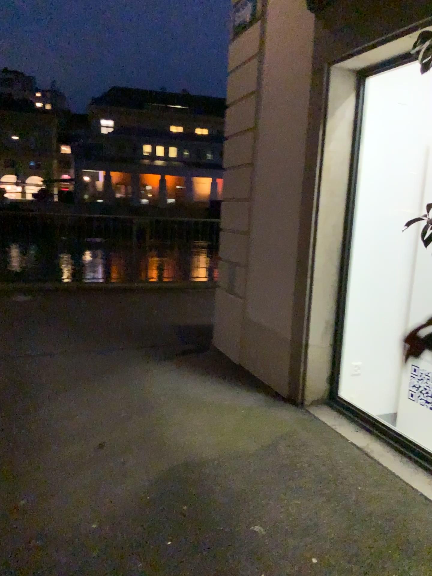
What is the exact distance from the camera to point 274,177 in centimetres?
348

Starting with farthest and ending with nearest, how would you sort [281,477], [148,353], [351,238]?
[148,353] → [351,238] → [281,477]

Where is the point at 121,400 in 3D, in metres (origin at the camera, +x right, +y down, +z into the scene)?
(-0.64, 0.81, 3.26)

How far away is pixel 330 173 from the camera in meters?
3.03

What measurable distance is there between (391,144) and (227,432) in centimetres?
216

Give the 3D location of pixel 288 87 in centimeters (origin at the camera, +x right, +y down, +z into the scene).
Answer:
(51, -135, 333)

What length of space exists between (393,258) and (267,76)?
1652 mm

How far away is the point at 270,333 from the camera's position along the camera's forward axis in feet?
11.7

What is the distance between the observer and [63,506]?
216 centimetres

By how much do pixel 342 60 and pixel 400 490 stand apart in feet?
7.56

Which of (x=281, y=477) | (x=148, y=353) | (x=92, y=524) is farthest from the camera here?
(x=148, y=353)

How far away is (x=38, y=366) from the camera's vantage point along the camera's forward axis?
3842 millimetres

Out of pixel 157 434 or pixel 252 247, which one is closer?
pixel 157 434

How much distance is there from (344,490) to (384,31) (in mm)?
2315

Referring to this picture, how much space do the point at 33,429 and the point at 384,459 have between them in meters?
2.01

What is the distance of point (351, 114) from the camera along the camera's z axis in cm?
298

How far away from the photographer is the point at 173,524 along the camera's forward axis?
204cm

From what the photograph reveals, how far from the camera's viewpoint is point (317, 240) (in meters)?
3.05

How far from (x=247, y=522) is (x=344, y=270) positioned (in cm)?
176

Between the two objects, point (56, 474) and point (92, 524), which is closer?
point (92, 524)

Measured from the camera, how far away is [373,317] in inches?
134

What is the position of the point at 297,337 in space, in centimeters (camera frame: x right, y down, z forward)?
(55, 38, 322)

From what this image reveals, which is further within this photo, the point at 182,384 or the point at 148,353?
the point at 148,353
